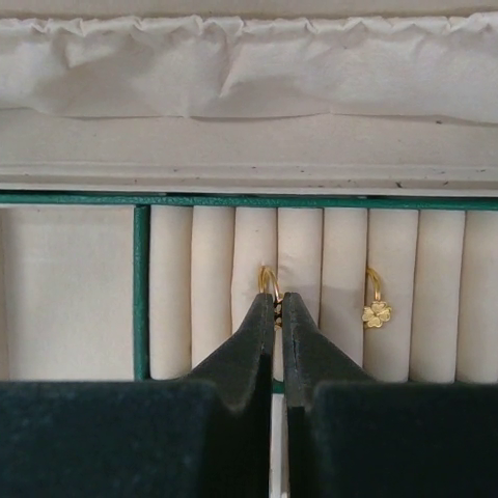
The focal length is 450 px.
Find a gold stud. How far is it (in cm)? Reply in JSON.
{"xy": [377, 311], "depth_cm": 15.2}
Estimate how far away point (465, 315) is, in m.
0.16
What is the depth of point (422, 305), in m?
0.16
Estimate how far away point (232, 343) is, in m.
0.10
